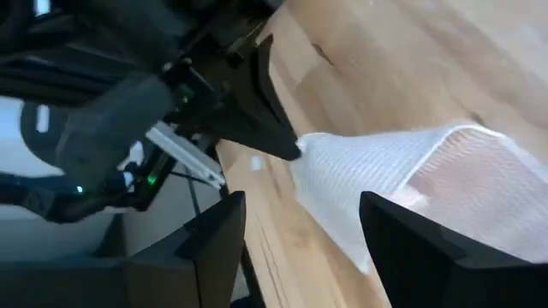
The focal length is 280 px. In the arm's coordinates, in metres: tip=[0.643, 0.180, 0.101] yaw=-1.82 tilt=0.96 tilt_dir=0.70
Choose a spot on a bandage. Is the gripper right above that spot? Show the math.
Bandage: pixel (428, 188)
Spot straight below the gripper: (417, 199)
Gap right in the picture ≈ 0.007 m
Gap up in the picture ≈ 0.007 m
Picture right, in the arm's axes = (cos(yaw), sin(yaw)) = (cos(-1.82), sin(-1.82)) = (-0.247, -0.969)
Picture up, in the arm's axes = (-sin(yaw), cos(yaw)) = (0.969, -0.247)
Move = gap right × picture right + gap up × picture up = 0.007 × (-0.247, -0.969) + 0.007 × (0.969, -0.247) = (0.005, -0.009) m
Goal = tip + move = (0.643, 0.180) + (0.005, -0.009) = (0.648, 0.171) m
Distance to move = √(0.005² + (-0.009)²) = 0.010 m
Lined up (within 0.02 m)? 0.010 < 0.02, so yes
